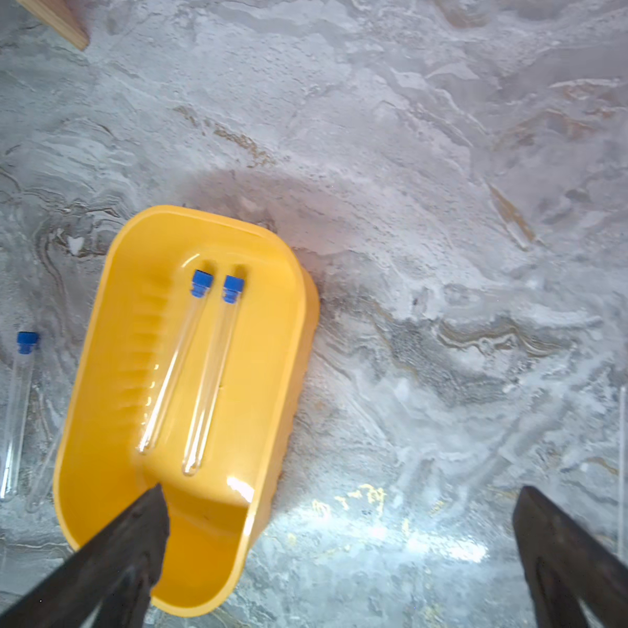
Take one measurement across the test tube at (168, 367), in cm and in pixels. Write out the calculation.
Physical size ≈ 16.1 cm
Endpoints: (139, 451), (202, 271)
Size in pixels = sqrt((202 - 139)^2 + (451 - 271)^2) = 191 px
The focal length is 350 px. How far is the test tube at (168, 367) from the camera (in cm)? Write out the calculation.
Distance from the camera = focal length * physical size / size in pixels = 350 * 16.1 / 191 = 29.5 cm
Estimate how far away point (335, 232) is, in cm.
28.5
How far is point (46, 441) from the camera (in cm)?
35.5
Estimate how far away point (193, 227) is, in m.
0.27
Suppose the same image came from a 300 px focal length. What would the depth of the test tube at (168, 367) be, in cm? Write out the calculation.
Distance from the camera = focal length * physical size / size in pixels = 300 * 16.1 / 191 = 25.3 cm
